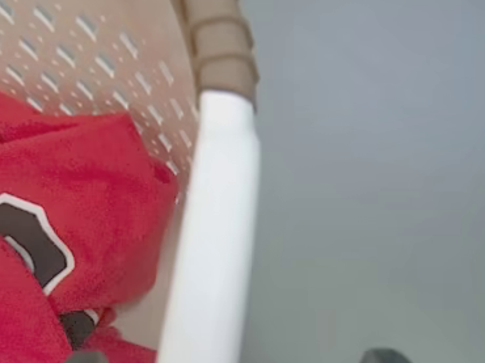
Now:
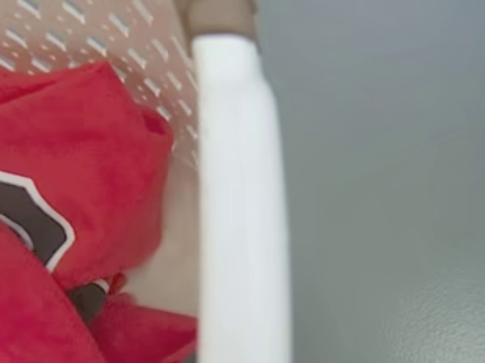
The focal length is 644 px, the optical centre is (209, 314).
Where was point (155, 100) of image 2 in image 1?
[166, 154]
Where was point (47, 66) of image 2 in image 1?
[73, 111]
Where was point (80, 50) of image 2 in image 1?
[105, 101]
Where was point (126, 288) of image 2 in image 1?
[114, 323]
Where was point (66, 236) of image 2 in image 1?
[66, 264]
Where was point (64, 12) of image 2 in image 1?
[97, 65]
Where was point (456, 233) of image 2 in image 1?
[425, 313]
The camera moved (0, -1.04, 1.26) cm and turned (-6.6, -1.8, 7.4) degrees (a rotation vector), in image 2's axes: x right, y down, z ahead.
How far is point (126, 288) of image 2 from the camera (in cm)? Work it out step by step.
Match in image 1: (114, 323)
Lens distortion: small
Without the rotation = (114, 323) rotated by (6.6, 1.8, -7.4) degrees = (131, 260)
Shift in y = 260 - 288 = -28 px
Pixels from centre = 260 - 314 = -54 px
Depth = (focal length × move down - pixels from centre × move ahead) / shift = (644 × (-1.04) - (-54) × 1.26) / (-28) = (-669.76 - (-68.04)) / (-28) = -601.72 / (-28) = 21.5 cm
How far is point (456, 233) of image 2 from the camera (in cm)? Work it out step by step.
Match in image 1: (425, 313)
Lens distortion: small
Without the rotation = (425, 313) rotated by (6.6, 1.8, -7.4) degrees = (443, 208)
Shift in y = 208 - 233 = -25 px
Pixels from centre = 208 - 314 = -106 px
Depth = (focal length × move down - pixels from centre × move ahead) / shift = (644 × (-1.04) - (-106) × 1.26) / (-25) = (-669.76 - (-133.56)) / (-25) = -536.2 / (-25) = 21.4 cm
